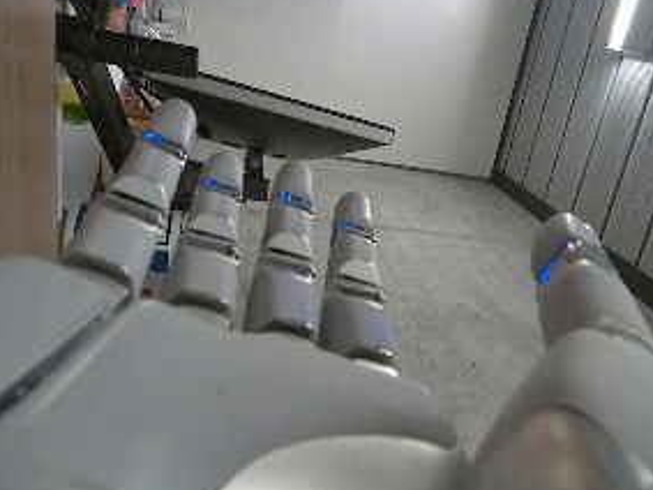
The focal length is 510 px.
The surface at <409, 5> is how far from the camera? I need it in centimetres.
The surface at <409, 5> sits about 217.7 centimetres away.
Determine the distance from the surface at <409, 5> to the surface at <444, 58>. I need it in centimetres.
About 28.2 centimetres.
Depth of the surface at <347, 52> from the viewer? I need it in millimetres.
Close to 2233 millimetres.
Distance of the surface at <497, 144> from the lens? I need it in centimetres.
Looks like 253.6 centimetres.
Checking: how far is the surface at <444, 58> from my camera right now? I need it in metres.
2.305 metres, roughly.
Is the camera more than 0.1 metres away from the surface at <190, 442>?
no
